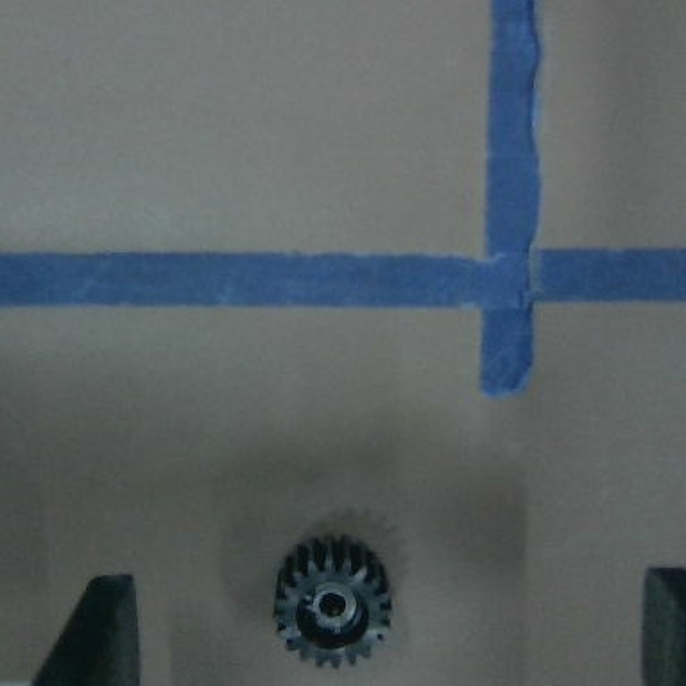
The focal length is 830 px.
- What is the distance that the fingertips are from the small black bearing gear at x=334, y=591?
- About 1.1 centimeters from the small black bearing gear at x=334, y=591.
